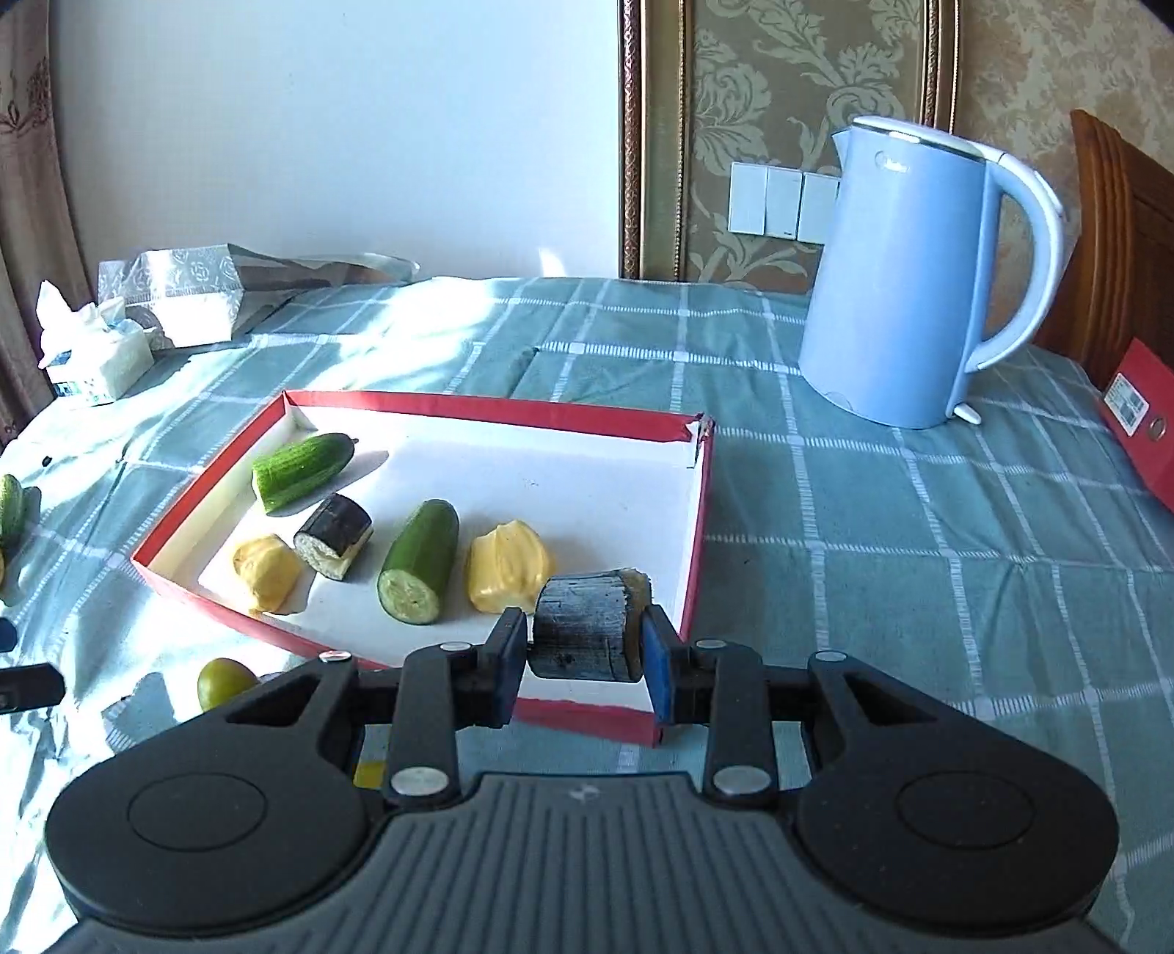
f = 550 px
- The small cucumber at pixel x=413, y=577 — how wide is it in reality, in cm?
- About 3.2 cm across.
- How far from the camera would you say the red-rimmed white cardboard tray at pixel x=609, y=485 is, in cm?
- Depth: 32.7 cm.
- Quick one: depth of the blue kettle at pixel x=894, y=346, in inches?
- Roughly 13.9 in.
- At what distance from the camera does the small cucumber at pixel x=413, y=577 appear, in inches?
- I'd estimate 9.6 in.
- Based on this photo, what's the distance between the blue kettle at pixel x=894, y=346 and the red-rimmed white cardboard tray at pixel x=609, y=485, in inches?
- Straight line: 9.6 in.
